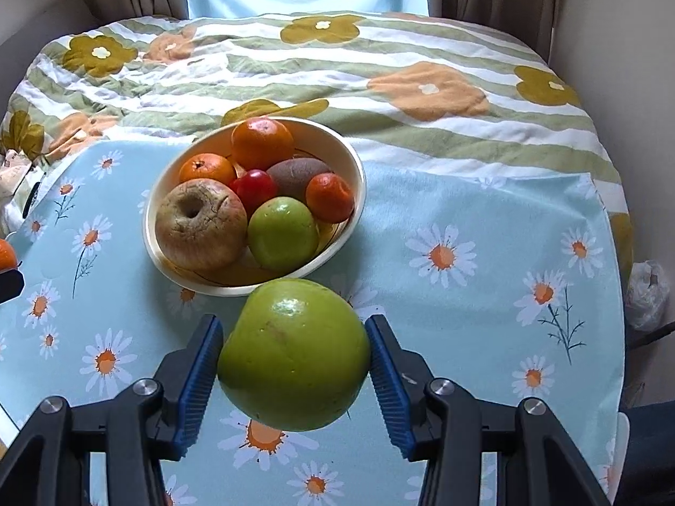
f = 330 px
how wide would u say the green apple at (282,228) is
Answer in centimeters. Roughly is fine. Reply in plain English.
The estimated width of the green apple at (282,228) is 5 centimeters.
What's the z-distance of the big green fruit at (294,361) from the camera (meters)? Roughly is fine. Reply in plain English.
In camera coordinates, the big green fruit at (294,361) has a depth of 0.09 meters.
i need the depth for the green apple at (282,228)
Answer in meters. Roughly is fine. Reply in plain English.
In camera coordinates, the green apple at (282,228) has a depth of 0.23 meters.
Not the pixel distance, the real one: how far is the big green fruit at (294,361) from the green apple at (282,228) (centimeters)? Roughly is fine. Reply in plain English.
distance from the big green fruit at (294,361) to the green apple at (282,228) is roughly 14 centimeters
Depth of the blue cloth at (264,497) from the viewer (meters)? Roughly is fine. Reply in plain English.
Along the camera's viewing axis, the blue cloth at (264,497) is 0.17 meters out.
